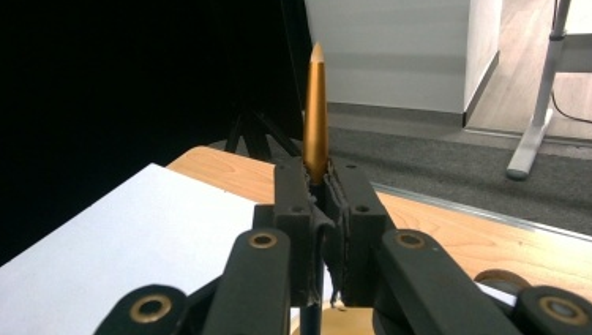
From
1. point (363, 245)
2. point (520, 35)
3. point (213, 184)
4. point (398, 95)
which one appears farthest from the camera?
point (520, 35)

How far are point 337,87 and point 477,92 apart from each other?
0.69m

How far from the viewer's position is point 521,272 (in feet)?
1.05

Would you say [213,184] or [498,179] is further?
[498,179]

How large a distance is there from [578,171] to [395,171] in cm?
62.2

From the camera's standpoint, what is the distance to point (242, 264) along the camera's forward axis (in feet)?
0.21

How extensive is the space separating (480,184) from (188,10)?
4.008ft

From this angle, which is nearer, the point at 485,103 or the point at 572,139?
the point at 572,139

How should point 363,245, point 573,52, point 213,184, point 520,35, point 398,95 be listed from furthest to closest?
point 520,35 → point 398,95 → point 573,52 → point 213,184 → point 363,245

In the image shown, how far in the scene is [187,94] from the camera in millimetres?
1229

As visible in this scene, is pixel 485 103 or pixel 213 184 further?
pixel 485 103

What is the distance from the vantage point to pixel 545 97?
1.34 metres

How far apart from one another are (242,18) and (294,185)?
1.35 metres

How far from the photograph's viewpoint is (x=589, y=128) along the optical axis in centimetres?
141.7

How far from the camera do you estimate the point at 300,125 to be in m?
1.48

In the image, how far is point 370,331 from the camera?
21.5 centimetres

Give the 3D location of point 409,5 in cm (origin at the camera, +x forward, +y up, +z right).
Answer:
(142.9, 66.4, 46.5)

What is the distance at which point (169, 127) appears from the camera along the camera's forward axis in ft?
3.91

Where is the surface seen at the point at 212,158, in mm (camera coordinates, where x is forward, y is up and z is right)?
(609, 15, -150)

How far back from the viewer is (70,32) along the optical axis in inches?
34.32

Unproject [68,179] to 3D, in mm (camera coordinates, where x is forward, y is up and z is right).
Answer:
(929, -33, -637)

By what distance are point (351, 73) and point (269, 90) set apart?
1.766 ft

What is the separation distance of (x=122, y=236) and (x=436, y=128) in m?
1.50
